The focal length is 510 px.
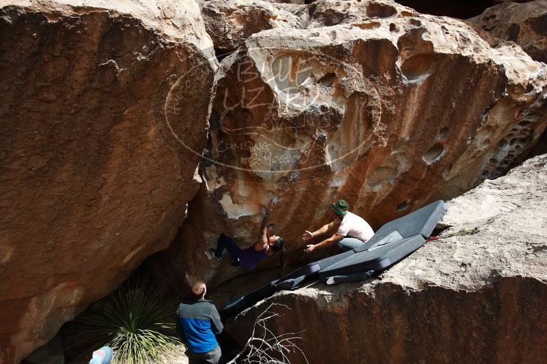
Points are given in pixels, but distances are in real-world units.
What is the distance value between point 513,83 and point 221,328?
327 centimetres

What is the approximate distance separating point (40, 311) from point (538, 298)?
331 centimetres

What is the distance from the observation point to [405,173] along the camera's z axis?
4469mm

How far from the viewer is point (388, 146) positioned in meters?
4.19

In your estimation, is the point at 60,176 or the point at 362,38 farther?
the point at 362,38

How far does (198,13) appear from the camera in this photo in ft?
10.2

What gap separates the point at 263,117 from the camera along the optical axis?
364 centimetres

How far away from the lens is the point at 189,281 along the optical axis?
4492mm

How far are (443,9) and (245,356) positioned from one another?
5.58 m

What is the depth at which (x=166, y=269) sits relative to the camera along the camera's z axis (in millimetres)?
4785

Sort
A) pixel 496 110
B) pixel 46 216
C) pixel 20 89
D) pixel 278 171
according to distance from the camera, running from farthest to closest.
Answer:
pixel 496 110
pixel 278 171
pixel 46 216
pixel 20 89

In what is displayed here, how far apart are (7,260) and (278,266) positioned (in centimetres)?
248

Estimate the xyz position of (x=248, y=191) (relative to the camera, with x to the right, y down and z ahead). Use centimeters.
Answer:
(-20, 7, 402)

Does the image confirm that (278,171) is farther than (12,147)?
Yes

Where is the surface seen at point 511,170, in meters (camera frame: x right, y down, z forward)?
(2.11, -0.11, 4.47)

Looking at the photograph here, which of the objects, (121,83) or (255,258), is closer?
(121,83)

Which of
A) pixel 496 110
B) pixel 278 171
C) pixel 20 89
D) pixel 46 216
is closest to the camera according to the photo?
pixel 20 89

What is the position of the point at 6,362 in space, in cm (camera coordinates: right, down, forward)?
(-197, 134, 374)

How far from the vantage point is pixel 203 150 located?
3600 mm

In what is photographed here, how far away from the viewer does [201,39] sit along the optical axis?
9.87ft

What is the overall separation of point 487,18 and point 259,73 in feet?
11.2

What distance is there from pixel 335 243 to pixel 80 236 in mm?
1918

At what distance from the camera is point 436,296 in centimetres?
281
